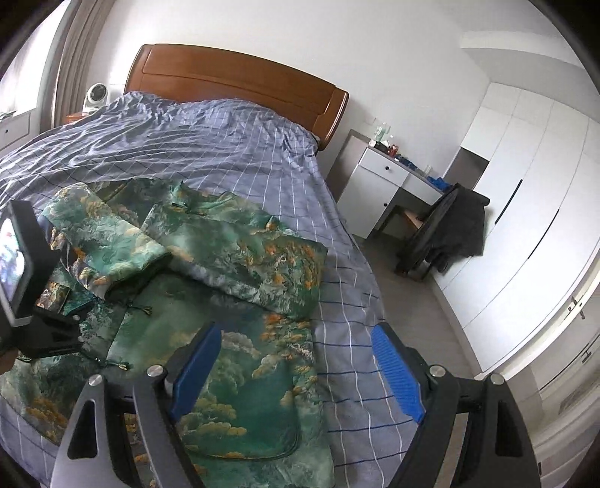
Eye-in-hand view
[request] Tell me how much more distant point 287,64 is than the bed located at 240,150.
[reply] 0.3 m.
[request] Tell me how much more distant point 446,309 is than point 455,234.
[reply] 0.3 m.
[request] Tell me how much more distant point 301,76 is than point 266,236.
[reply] 0.9 m.
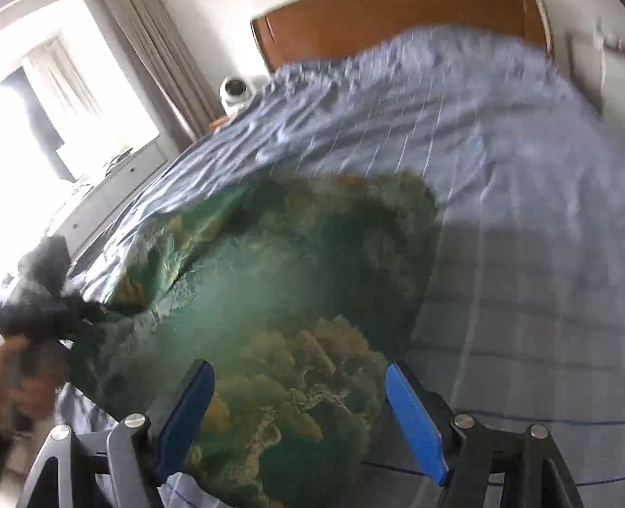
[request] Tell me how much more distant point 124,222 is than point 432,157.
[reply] 0.3 m.
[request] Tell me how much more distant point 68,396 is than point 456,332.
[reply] 0.1 m.
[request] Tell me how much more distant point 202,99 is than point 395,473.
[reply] 1.9 m.
